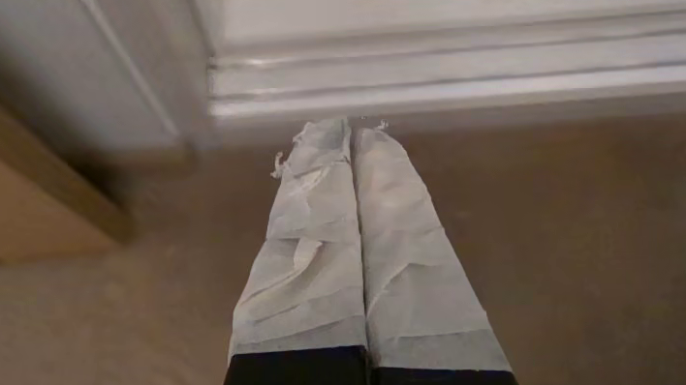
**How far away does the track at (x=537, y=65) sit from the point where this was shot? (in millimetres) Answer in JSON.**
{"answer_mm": 782}

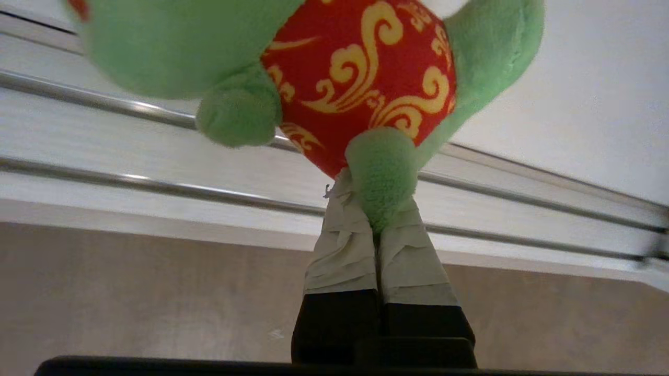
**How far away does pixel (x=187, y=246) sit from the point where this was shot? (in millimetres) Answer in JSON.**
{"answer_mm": 301}

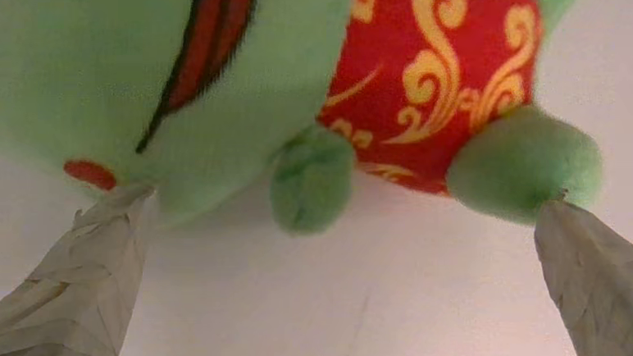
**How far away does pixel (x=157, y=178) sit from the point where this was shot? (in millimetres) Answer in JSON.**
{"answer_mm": 167}

